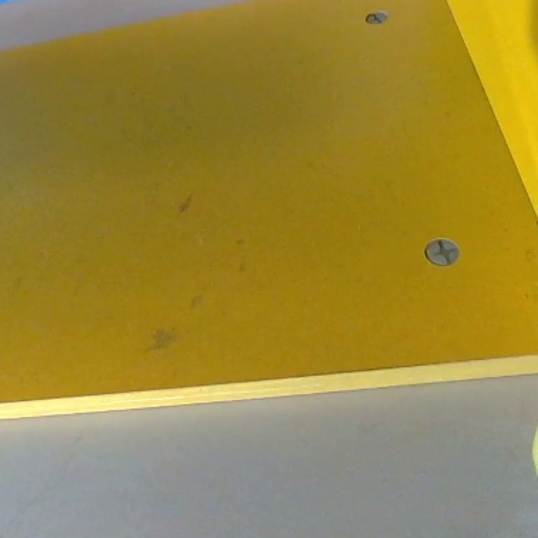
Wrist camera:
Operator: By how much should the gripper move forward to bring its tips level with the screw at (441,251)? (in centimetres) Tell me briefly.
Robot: Approximately 8.1 centimetres.
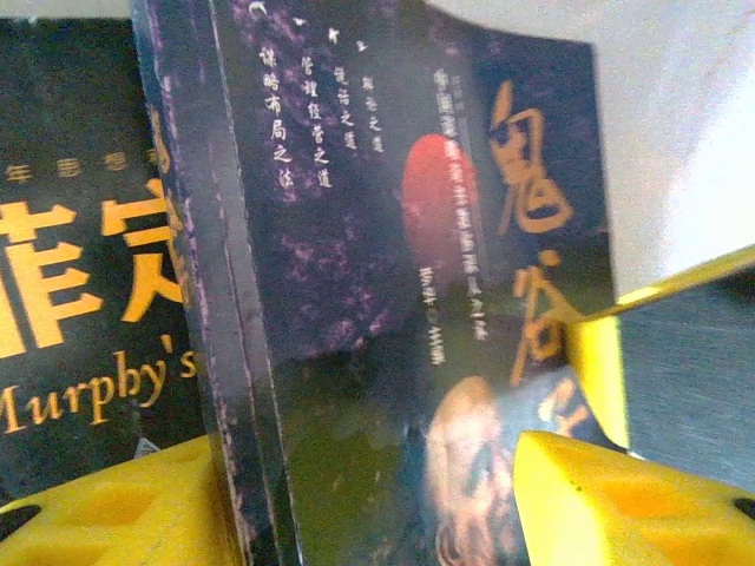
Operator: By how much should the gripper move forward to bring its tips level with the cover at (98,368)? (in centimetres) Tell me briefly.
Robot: Approximately 0.7 centimetres.
